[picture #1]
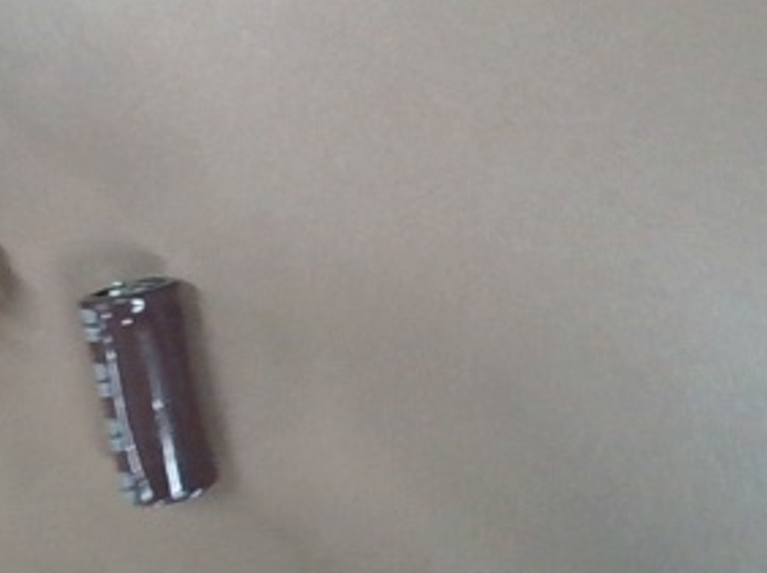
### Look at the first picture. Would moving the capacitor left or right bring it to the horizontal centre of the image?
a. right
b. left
a. right

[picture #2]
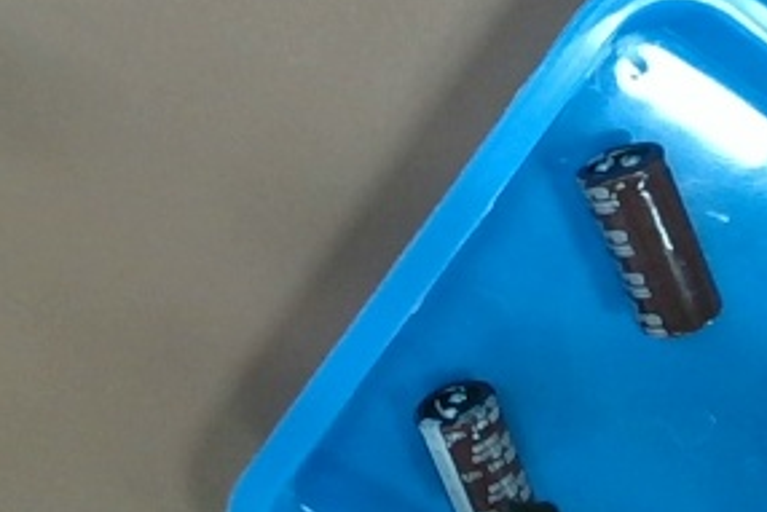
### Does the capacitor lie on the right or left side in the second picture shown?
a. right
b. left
a. right

